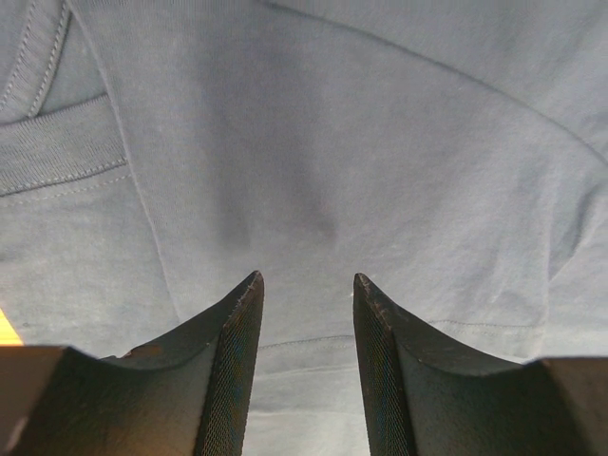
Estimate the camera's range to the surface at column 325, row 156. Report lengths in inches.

6.0 inches.

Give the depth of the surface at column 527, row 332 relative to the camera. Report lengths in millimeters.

232 millimeters.

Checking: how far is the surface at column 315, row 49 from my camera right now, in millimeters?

129 millimeters.

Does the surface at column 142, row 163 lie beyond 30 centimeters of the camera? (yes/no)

No.

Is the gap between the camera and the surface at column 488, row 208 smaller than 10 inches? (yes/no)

Yes.

